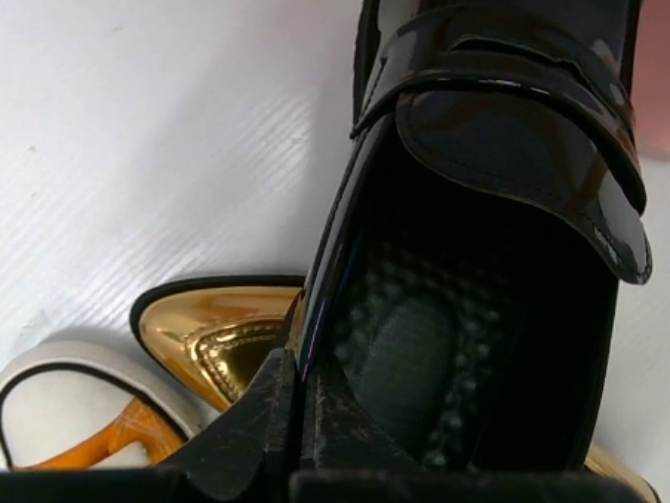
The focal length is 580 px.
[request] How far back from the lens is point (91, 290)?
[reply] 30.1 cm, roughly.
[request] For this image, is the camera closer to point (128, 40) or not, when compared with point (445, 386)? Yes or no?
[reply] No.
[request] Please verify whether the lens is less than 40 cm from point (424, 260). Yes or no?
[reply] Yes.
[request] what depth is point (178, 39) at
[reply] It's about 30.2 cm away.
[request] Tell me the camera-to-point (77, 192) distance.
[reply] 29.8 cm.
